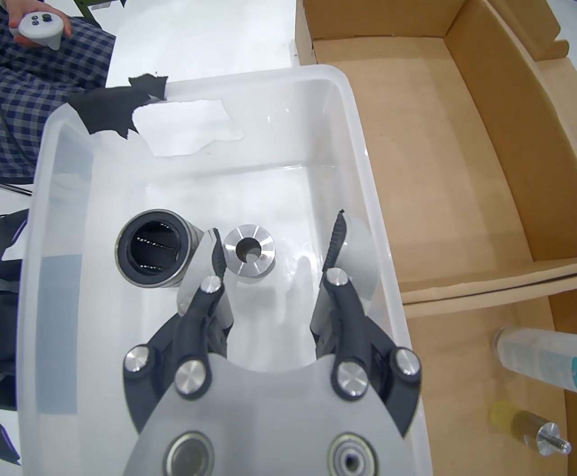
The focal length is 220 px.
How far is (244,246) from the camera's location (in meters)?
0.161

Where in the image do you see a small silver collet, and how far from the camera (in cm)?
[249, 255], 16.5 cm

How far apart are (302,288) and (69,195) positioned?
18.9 centimetres

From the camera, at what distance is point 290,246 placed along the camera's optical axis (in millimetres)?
207

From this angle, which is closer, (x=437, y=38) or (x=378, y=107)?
(x=378, y=107)

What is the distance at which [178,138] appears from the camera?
17.3 centimetres

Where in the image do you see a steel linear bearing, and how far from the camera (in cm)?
(153,253), 16.4 cm

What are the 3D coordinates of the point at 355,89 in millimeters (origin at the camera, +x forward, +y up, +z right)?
(243, 161, 89)

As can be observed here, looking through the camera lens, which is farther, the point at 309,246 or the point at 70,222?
the point at 309,246

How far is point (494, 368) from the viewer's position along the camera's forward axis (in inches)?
6.75

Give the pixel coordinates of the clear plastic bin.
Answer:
(356, 148)

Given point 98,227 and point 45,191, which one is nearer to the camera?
point 45,191

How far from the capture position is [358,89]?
24.3 cm

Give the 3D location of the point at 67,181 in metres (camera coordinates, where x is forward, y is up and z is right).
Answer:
(0.139, 0.031, -0.142)

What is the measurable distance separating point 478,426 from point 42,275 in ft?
1.126

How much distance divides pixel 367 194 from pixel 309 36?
16.9 cm

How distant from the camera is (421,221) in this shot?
8.06 inches

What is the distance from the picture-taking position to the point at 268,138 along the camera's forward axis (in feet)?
0.615

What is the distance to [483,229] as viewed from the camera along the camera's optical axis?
0.658 ft

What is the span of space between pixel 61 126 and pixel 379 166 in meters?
0.261
